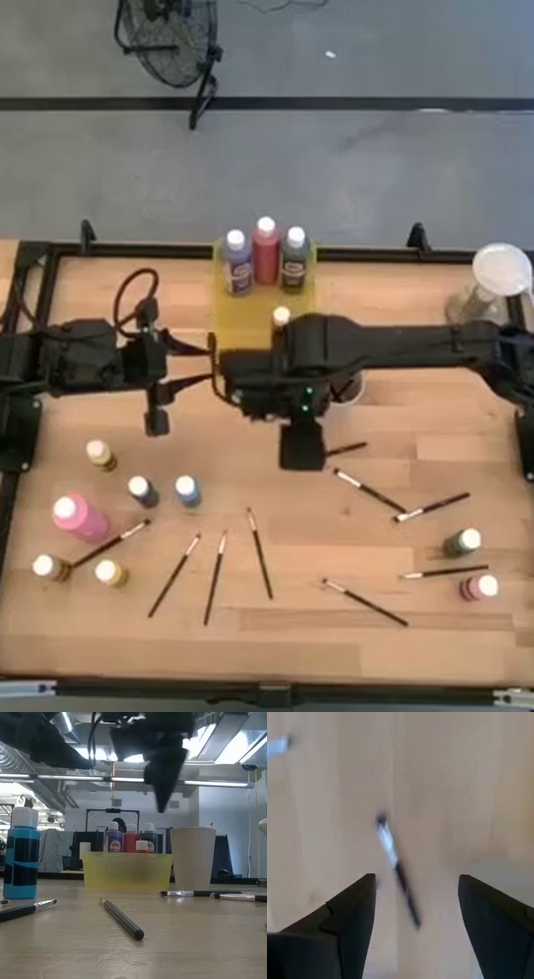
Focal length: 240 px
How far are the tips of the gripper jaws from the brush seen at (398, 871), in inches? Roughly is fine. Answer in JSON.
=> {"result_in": 5}
